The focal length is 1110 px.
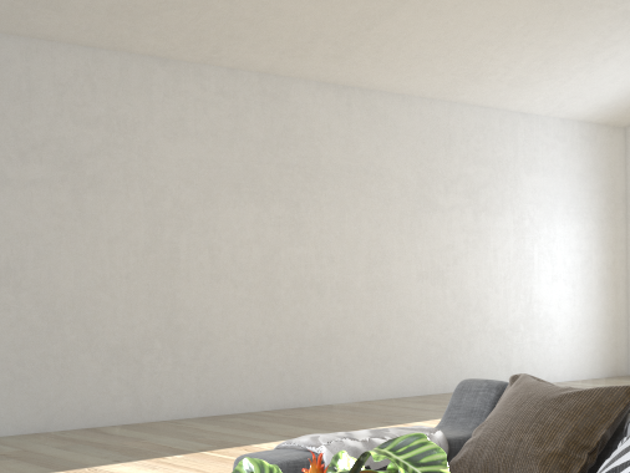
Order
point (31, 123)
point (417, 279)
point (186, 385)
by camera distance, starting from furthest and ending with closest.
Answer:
point (417, 279), point (186, 385), point (31, 123)

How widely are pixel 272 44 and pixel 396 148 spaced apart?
1.75m

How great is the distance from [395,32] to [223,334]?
9.20 ft

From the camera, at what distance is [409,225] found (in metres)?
10.1

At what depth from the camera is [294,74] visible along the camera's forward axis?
9.39m

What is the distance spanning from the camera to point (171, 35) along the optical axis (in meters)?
8.48

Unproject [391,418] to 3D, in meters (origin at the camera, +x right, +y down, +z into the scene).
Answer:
(0.58, 1.38, 8.34)

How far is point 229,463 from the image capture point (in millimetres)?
6357

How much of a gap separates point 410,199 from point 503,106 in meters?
1.54

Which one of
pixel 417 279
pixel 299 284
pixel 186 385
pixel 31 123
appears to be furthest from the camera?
pixel 417 279

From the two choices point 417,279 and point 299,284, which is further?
point 417,279

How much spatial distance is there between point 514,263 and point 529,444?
27.0ft

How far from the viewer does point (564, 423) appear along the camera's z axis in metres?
2.81

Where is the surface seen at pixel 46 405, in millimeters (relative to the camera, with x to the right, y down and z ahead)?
(-1867, 1194, 8093)

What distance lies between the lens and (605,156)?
11.8 metres

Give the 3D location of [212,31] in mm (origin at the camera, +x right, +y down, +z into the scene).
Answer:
(-751, -1530, 8543)

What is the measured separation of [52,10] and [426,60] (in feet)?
10.6

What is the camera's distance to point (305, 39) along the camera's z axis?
29.2 feet

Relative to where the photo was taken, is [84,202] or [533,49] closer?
[84,202]

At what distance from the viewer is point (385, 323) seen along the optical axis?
991cm

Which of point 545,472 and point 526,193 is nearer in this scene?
point 545,472

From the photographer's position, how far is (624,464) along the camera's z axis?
254 centimetres

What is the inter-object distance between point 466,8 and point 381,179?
1795mm
